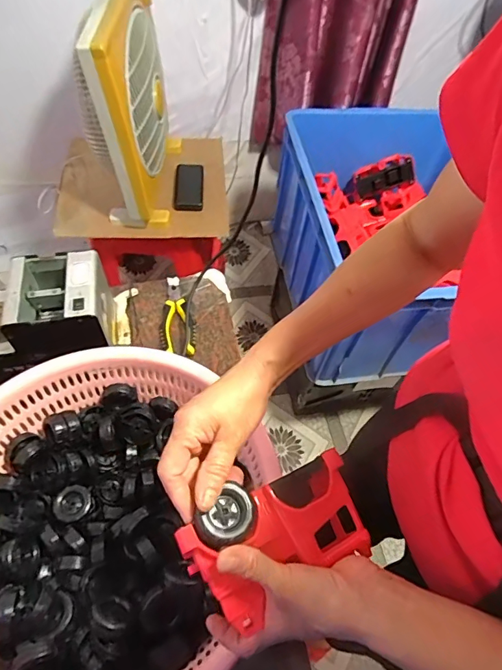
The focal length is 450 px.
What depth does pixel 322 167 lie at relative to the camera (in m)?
1.210

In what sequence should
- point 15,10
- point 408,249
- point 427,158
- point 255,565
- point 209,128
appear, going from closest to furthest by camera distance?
1. point 255,565
2. point 408,249
3. point 15,10
4. point 427,158
5. point 209,128

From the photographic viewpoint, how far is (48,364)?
56.2 centimetres

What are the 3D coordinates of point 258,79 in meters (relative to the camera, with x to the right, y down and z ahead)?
(0.023, -0.787, 1.377)

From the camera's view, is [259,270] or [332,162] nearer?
[332,162]

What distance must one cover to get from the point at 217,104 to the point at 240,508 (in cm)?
136.1

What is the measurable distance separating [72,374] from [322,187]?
853 mm

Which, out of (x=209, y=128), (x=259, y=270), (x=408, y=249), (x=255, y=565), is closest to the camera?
(x=255, y=565)

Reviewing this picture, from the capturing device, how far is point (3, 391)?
536 mm

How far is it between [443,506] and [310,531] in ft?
0.342

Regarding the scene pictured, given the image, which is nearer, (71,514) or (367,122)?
(71,514)

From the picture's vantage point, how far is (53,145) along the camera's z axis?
58.49 inches

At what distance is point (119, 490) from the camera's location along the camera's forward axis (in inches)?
23.44

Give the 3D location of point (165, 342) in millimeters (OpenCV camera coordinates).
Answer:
(-145, 13, 753)

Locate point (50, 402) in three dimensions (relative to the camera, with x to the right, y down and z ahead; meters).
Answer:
(-0.265, 0.089, 0.590)

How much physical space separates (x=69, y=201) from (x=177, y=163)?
30.7 cm

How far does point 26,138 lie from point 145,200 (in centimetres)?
63.7

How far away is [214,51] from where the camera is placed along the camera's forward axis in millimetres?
1306

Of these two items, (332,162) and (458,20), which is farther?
(458,20)

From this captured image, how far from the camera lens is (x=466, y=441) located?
0.330 metres

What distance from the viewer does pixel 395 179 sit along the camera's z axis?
119.6cm

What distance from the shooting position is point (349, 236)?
1108mm

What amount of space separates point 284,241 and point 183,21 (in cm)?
66.2
